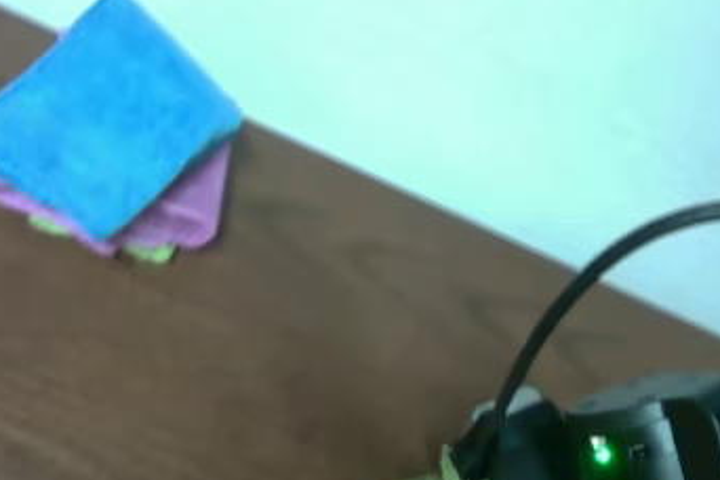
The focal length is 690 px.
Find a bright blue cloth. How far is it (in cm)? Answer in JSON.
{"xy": [95, 127], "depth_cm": 42.8}
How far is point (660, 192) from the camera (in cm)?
63.3
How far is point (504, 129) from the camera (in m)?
0.61
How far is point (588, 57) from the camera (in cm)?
55.4
